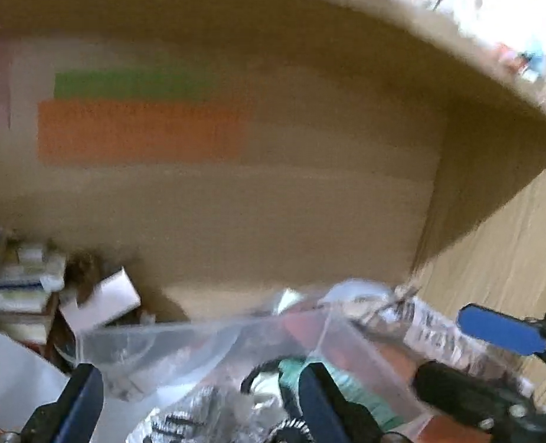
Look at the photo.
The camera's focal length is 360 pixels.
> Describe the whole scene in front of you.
I'm looking into a wooden shelf compartment, with dark gripper fingers along the bottom of my view. A clear bin holding crinkled plastic and other small items sits in front, with more clutter on both sides. Blurry green and orange strips show on the wood at the back, and a blue object pokes in from the right.
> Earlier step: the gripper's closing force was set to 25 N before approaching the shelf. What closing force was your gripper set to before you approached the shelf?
25 N
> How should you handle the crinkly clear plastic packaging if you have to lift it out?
Pinch a loose fold gently and lift it slowly so it doesn't tear or snag on anything nearby.
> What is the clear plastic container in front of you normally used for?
Storing and organizing small items
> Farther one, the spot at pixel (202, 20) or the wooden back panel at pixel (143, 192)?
wooden back panel at pixel (143, 192)
